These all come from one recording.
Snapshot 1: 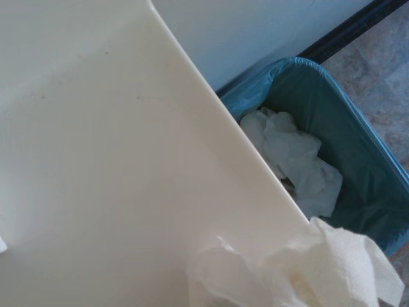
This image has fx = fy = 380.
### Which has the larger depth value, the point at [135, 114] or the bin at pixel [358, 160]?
the bin at pixel [358, 160]

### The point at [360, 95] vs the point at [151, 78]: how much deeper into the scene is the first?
86.9 centimetres

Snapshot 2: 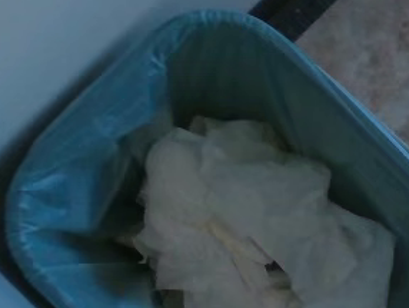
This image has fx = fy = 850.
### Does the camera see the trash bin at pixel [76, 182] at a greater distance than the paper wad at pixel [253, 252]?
no

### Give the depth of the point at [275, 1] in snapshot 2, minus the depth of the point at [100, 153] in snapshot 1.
82.7 centimetres

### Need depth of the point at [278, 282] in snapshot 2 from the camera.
83.7 centimetres

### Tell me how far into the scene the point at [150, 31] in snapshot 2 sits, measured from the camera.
73.3 centimetres

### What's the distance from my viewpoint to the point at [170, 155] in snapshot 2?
82.1 centimetres

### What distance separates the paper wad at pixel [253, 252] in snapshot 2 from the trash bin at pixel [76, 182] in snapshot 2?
21.4 centimetres

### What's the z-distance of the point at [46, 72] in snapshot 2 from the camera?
62.0 centimetres

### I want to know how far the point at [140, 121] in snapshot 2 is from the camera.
69.3 centimetres

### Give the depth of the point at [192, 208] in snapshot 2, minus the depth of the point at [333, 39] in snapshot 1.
-22.1 centimetres

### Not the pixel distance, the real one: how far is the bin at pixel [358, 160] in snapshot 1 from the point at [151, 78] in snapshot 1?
61.8 centimetres

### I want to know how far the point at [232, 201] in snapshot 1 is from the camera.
18.2 centimetres

